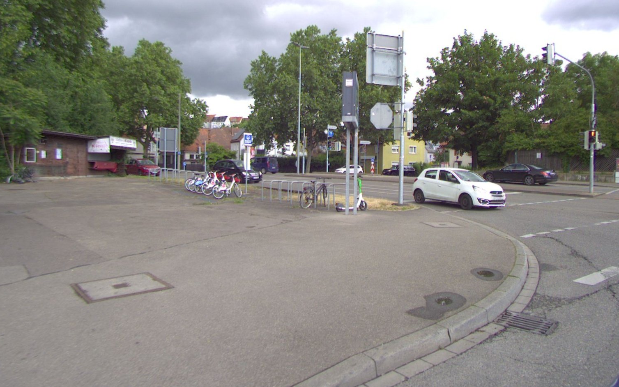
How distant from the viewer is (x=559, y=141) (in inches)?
1270

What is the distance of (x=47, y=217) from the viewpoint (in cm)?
1070

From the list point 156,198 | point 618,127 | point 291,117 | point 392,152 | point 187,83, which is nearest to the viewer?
point 156,198

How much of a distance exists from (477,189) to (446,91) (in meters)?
29.9

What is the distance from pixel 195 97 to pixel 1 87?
45988 mm

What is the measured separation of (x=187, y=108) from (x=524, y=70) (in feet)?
153

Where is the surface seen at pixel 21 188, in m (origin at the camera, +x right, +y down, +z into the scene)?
(-13.89, -0.23, 19.62)

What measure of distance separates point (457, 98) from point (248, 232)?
37986mm

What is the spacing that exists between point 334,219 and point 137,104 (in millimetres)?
53729

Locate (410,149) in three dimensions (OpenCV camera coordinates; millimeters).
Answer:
(18679, -7782, 75045)

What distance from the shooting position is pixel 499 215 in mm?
12903

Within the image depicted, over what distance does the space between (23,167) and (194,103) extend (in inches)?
1789

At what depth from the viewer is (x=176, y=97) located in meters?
58.4

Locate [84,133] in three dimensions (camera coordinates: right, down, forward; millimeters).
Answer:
(-17067, -4365, 30611)

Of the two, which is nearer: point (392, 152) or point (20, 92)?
point (20, 92)

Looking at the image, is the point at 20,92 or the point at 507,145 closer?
the point at 20,92

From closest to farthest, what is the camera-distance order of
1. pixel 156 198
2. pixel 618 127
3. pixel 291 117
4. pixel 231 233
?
pixel 231 233 < pixel 156 198 < pixel 618 127 < pixel 291 117

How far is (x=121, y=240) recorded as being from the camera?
25.0 feet

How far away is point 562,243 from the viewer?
27.9 ft

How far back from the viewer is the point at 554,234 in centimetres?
954

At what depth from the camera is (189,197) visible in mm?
18225

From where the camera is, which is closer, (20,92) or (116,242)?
(116,242)

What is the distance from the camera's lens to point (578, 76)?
42317 millimetres
